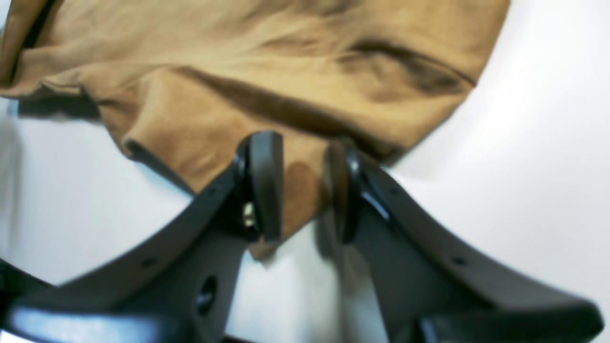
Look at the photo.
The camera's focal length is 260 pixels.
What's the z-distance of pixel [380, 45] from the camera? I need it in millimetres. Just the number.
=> 98
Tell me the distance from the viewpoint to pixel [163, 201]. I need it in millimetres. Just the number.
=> 140
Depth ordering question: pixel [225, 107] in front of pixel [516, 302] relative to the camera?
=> No.
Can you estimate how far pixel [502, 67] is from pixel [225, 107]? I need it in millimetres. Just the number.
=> 117
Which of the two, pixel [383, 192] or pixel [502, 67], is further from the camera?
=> pixel [502, 67]
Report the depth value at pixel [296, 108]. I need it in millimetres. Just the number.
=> 110
